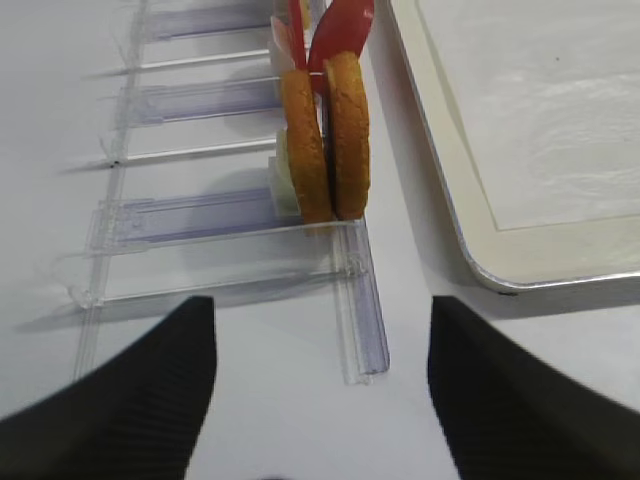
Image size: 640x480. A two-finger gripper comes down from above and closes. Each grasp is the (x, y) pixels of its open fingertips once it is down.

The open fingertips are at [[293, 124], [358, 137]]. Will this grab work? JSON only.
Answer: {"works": false, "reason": "too_narrow"}

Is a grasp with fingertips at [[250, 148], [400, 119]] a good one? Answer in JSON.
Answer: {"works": true}

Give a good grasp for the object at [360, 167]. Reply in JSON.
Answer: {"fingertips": [[268, 141], [385, 125]]}

